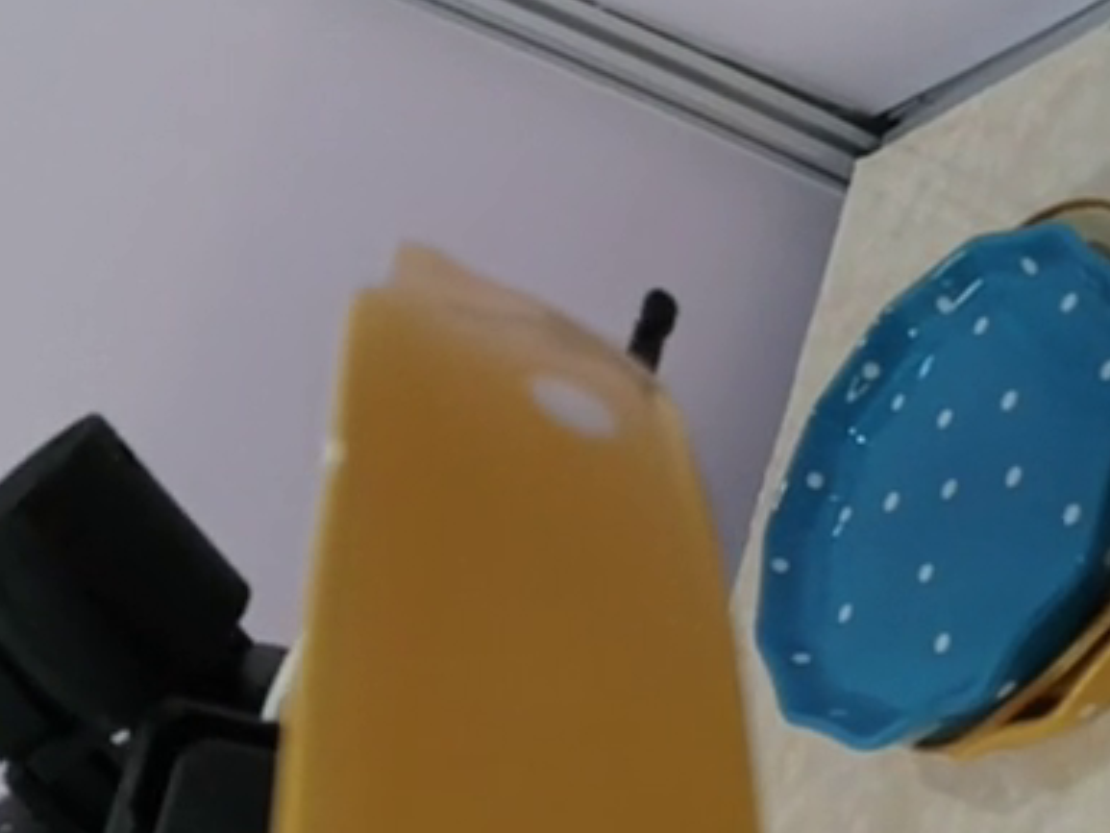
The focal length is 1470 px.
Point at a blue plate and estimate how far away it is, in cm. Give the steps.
Position in the image: (952, 526)
Opposite edges: (840, 738), (1086, 246)
Span in pixels = sqrt((1086 - 840)^2 + (738 - 246)^2) = 550 px
Real span ≈ 18.6 cm
Distance = focal length * real span / span in pixels = 1470 * 18.6 / 550 = 49.7 cm
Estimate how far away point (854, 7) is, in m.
0.721
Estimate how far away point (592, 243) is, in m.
0.818
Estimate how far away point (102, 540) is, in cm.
32.8
